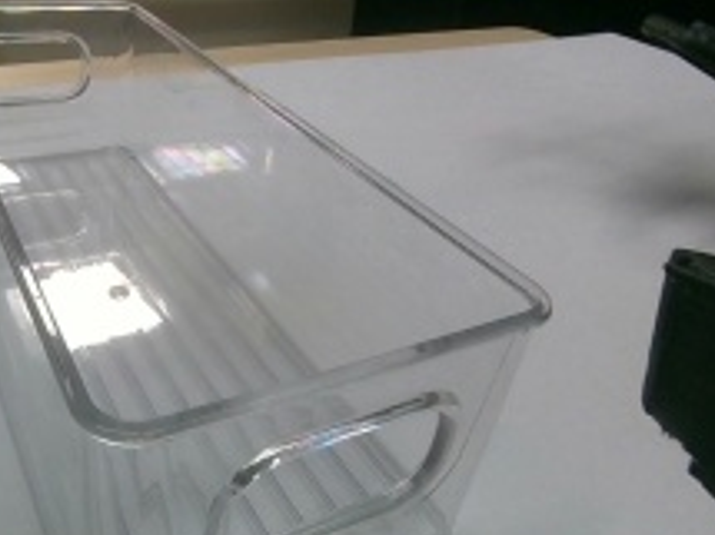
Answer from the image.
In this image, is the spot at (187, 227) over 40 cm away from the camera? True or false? False
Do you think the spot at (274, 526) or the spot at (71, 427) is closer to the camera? The spot at (71, 427)
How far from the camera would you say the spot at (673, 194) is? 42.4 cm
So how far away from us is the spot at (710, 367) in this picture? 8.2 cm
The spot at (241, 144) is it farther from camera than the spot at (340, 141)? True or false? False
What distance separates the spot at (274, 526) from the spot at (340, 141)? 26.5 cm
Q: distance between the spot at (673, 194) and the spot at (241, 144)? 27.4 cm
